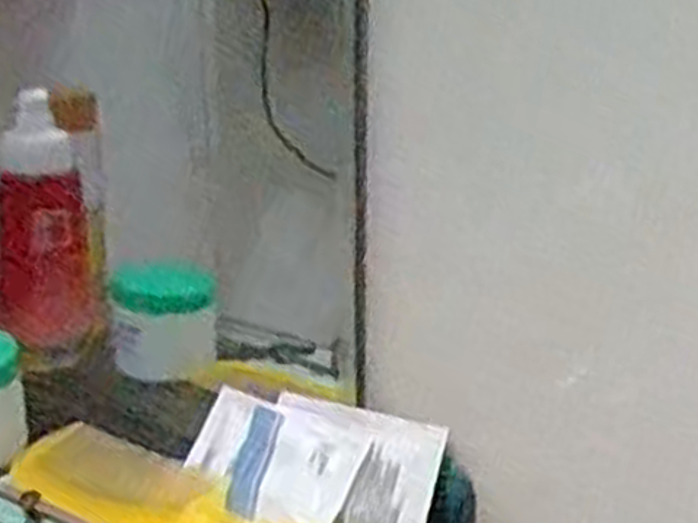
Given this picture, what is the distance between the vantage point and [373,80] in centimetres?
44.0

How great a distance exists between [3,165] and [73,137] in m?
0.052

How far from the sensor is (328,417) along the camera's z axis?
0.474m

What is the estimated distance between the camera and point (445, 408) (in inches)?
18.14

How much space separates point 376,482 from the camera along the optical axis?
18.02 inches

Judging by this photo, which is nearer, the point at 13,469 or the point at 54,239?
the point at 13,469

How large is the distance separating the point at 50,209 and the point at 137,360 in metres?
0.097

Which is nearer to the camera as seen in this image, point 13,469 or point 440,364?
point 440,364

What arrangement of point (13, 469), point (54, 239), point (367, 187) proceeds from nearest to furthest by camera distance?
point (367, 187)
point (13, 469)
point (54, 239)

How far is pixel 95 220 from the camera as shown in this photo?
673 millimetres

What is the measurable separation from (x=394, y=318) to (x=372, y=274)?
0.82 inches

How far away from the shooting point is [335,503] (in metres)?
0.460

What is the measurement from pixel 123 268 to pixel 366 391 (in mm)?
279

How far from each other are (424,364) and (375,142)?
0.096m

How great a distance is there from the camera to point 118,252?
2.293 feet

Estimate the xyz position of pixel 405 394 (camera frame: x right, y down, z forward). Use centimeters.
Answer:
(2.4, 5.6, 46.5)

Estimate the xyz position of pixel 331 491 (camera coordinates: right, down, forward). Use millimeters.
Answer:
(-7, 97, 462)

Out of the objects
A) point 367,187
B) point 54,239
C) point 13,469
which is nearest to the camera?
point 367,187

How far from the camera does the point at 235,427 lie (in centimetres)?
50.1

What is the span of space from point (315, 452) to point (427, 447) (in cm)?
5.3

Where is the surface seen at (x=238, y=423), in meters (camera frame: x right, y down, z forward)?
(-0.050, 0.073, 0.500)

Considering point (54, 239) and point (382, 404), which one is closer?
point (382, 404)

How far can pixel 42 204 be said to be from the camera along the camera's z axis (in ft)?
1.999
